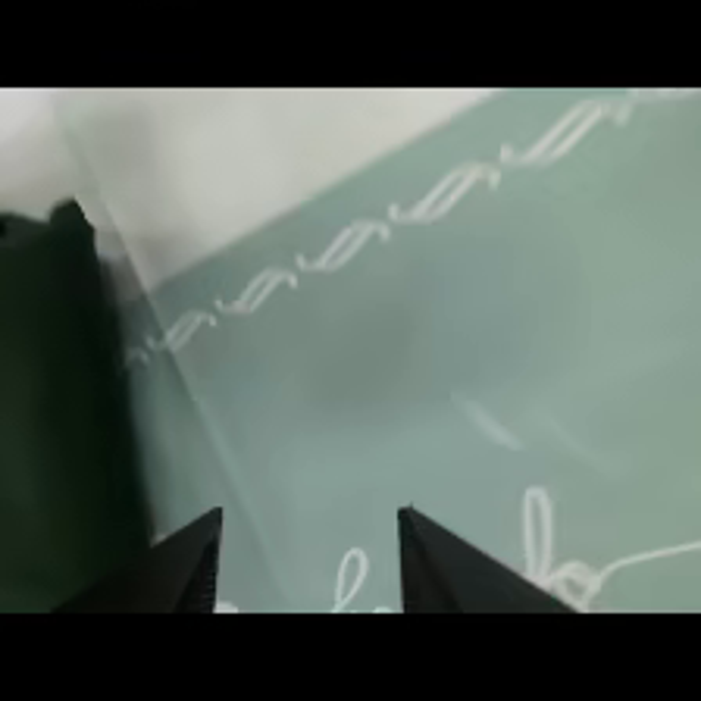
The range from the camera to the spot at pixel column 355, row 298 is 23 centimeters.
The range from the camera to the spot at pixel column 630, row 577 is 20 centimeters.
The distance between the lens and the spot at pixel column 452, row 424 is 22 centimeters.
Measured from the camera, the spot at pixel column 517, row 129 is 19 centimeters away.
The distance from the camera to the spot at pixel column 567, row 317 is 20 centimeters.
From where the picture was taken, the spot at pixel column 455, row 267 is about 21 centimeters away.
